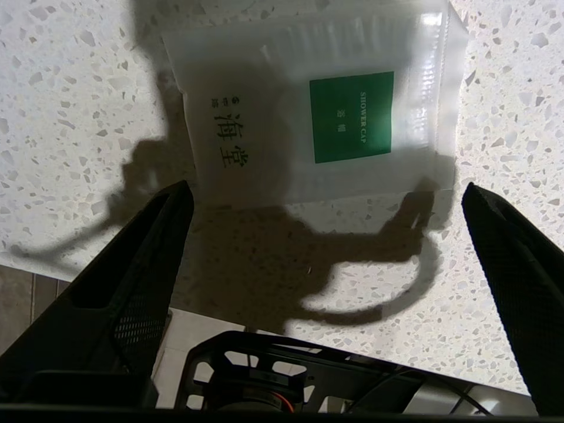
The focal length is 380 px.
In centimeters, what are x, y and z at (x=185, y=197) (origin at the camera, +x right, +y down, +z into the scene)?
(-3.3, -0.5, 13.4)

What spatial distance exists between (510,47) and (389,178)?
0.061m

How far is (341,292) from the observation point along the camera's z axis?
0.584 feet

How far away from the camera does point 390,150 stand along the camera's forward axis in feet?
0.476

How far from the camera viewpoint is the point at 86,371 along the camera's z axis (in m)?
0.073

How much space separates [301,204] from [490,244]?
0.234 feet

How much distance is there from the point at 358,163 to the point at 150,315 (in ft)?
0.294

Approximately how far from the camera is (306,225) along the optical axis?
0.163 meters

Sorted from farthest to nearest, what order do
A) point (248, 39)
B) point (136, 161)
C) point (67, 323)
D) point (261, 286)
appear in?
point (261, 286) > point (136, 161) > point (248, 39) > point (67, 323)

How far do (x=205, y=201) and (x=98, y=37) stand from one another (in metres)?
0.068

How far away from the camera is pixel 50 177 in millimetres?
155

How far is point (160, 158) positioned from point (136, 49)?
0.129ft

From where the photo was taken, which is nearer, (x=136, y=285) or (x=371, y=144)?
(x=136, y=285)

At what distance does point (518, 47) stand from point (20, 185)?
0.194 metres

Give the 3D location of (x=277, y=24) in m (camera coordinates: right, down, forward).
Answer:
(-0.002, -0.062, 0.128)

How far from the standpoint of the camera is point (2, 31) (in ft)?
0.434

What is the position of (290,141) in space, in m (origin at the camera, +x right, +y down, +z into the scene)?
(0.003, -0.026, 0.143)

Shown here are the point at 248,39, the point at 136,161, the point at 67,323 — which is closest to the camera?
the point at 67,323

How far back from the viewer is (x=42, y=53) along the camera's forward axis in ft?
0.443

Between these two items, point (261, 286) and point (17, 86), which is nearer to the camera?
point (17, 86)

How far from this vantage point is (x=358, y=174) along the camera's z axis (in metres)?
0.149

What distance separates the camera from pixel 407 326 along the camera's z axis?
0.186m

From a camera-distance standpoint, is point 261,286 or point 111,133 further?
point 261,286
